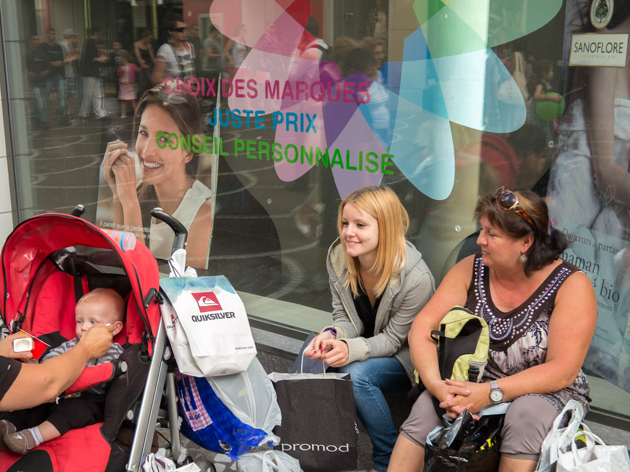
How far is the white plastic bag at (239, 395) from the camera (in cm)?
313.1
